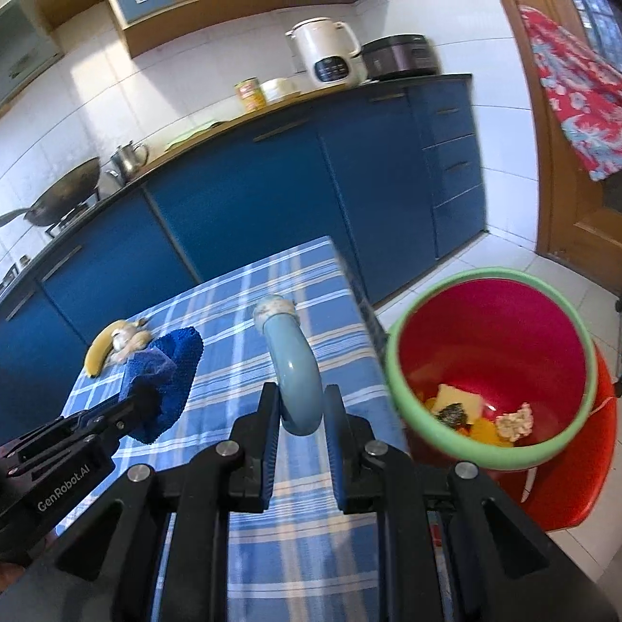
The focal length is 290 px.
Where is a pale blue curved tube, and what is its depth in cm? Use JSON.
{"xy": [294, 361], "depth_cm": 11.9}
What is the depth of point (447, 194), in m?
0.986
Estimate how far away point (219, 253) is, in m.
0.740
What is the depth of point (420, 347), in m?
0.362
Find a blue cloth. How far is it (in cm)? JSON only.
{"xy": [166, 366], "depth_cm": 17.4}
